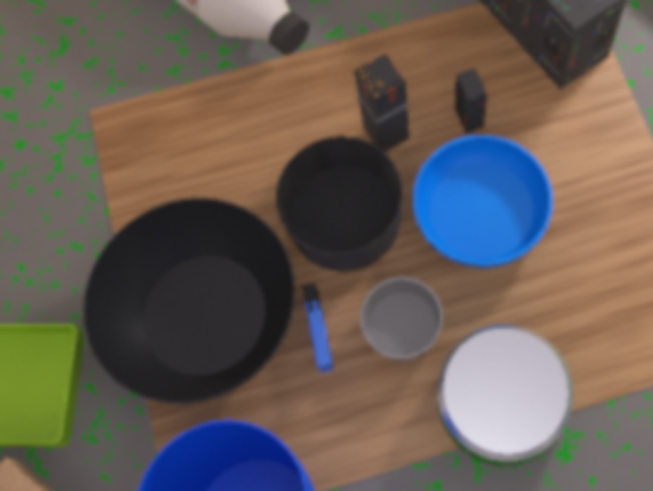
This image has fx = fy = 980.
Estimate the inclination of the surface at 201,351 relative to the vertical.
90°

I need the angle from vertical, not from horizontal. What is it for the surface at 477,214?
90°

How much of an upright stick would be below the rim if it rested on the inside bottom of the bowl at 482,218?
1 inch

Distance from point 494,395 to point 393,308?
4 inches

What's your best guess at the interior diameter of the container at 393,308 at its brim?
2 inches

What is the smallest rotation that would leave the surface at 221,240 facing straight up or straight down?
51°

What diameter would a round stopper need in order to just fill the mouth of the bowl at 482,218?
4 inches

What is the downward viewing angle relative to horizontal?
70°

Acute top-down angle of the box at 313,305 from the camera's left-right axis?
79°

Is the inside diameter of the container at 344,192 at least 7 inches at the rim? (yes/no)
No

